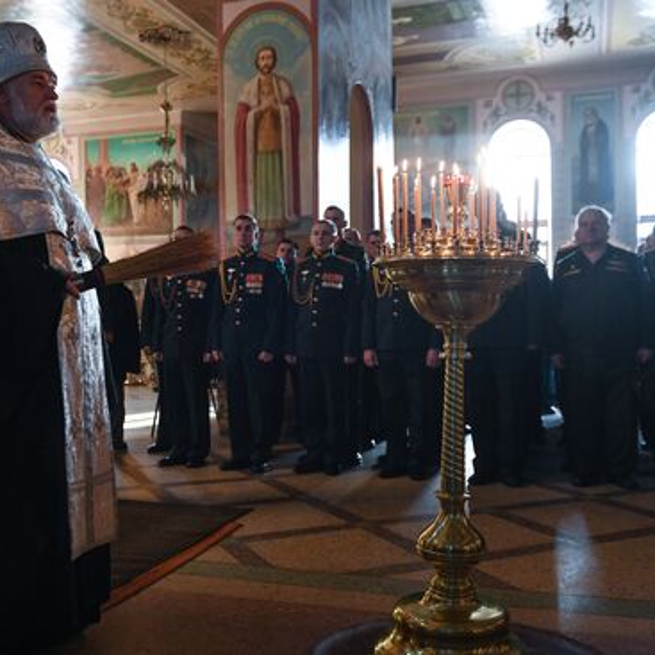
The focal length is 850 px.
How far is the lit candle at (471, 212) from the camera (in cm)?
285.5
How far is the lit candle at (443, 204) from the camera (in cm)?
285.8
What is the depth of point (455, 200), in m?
2.805
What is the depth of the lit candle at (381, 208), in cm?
303.6
